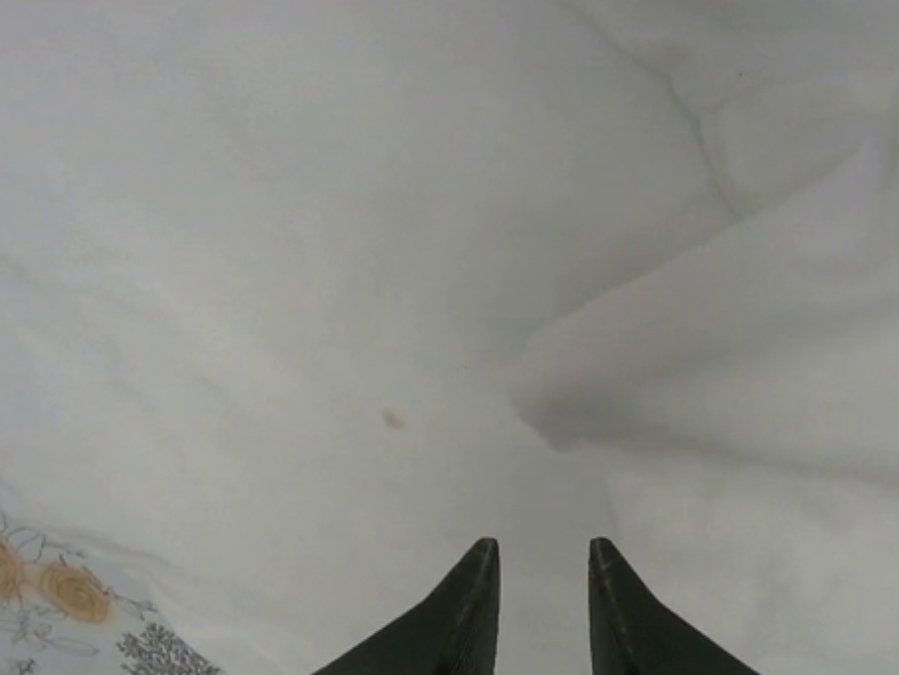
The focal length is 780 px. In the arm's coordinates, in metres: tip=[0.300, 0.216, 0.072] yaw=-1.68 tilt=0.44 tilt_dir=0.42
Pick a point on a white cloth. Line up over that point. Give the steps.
White cloth: at (256, 222)
Going straight down, the gripper lands at: (595, 431)
Offset right in the picture ≈ -0.084 m
Offset up in the picture ≈ 0.049 m
Picture right, in the arm's axes = (cos(yaw), sin(yaw)) = (cos(-1.68), sin(-1.68)) = (-0.109, -0.994)
Picture up, in the arm's axes = (-sin(yaw), cos(yaw)) = (0.994, -0.109)
Move = offset right × picture right + offset up × picture up = -0.084 × (-0.109, -0.994) + 0.049 × (0.994, -0.109) = (0.058, 0.078) m
Goal = tip + move = (0.300, 0.216) + (0.058, 0.078) = (0.358, 0.294) m
Distance to move = √(0.058² + 0.078²) = 0.097 m
Already lined up (within 0.02 m)? 0.097 ≥ 0.02, so no
